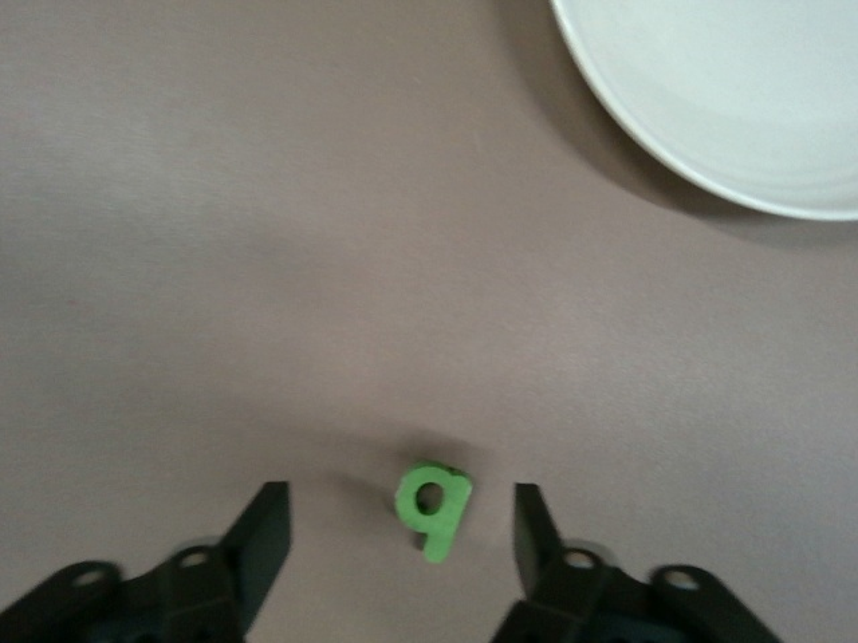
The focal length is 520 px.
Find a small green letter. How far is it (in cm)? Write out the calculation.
Pixel: (433, 521)
Edges: (396, 498), (459, 521)
Size in pixels = √((459 − 396)² + (521 − 498)²) = 67 px
Actual size ≈ 2.3 cm
Depth = focal length × actual size ÷ size in pixels = 520 × 2.3 ÷ 67 = 17.9 cm
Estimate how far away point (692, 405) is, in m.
0.191
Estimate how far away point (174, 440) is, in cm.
18.0
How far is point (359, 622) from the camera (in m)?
0.186
